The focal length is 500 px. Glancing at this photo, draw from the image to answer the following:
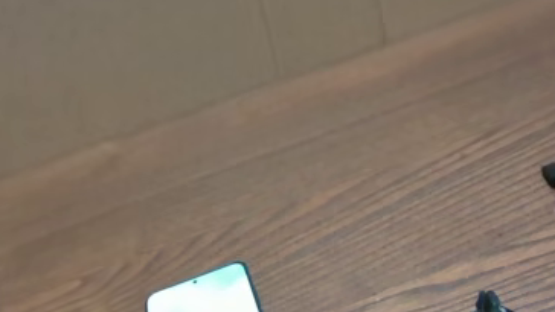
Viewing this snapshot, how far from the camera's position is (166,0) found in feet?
1.847

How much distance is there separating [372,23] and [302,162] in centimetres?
26.9

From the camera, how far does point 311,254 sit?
0.356m

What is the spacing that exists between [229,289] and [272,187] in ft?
0.417

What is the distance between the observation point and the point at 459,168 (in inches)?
15.81

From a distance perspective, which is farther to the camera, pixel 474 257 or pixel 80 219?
pixel 80 219

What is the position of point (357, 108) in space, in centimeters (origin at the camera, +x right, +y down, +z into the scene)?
(8.2, -5.0, 52.7)

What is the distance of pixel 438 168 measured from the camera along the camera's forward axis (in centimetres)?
40.8

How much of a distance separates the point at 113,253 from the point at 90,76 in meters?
0.255

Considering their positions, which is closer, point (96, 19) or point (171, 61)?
point (96, 19)

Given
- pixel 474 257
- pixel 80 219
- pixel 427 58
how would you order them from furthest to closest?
pixel 427 58
pixel 80 219
pixel 474 257

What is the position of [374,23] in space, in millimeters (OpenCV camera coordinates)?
(122, -170, 644)

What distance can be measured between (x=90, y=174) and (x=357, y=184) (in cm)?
30.6

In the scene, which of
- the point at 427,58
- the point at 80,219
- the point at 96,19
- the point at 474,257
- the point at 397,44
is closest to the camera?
the point at 474,257

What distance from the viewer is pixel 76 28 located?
0.548 meters

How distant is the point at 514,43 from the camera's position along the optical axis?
0.568m

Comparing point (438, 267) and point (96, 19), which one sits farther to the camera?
point (96, 19)

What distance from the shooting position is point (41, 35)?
1.775ft

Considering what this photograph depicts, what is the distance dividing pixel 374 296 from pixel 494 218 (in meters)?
0.102

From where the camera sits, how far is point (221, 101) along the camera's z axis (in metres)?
0.630

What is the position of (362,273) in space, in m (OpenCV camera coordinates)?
(0.055, 0.077, 0.331)

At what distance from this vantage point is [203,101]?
0.625m

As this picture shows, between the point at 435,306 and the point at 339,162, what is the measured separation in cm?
17.8
